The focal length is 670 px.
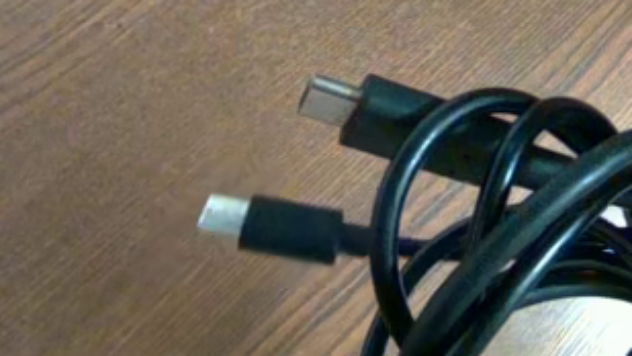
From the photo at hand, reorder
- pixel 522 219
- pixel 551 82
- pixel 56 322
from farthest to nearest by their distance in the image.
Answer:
pixel 551 82, pixel 56 322, pixel 522 219

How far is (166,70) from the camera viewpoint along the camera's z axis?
0.985ft

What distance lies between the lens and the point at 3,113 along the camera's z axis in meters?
0.289

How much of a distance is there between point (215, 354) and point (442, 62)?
0.543 feet

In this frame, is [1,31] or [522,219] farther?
[1,31]

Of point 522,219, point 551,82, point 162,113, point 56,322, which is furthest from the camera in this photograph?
point 551,82

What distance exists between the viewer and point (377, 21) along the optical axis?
31.6 centimetres

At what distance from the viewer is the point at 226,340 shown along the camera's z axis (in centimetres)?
27.2

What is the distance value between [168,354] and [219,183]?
7.2 cm

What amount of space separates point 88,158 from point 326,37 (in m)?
0.115

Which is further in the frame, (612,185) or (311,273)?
(311,273)

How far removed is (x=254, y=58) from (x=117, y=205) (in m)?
0.086

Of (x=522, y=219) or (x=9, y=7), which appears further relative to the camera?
(x=9, y=7)

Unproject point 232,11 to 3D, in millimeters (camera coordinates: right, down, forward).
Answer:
(-36, -75, 310)

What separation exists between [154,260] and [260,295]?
0.146 ft

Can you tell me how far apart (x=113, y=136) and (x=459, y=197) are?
150mm

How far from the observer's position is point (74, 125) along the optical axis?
0.290 metres

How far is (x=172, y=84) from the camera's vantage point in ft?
0.980

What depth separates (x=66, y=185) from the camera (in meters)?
0.284

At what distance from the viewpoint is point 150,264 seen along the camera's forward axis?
0.277 m

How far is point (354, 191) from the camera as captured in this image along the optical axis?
0.959 feet

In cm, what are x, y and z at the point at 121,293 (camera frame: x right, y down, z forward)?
(-7.5, 4.6, 27.4)

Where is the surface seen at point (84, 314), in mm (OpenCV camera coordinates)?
(-88, 53, 271)
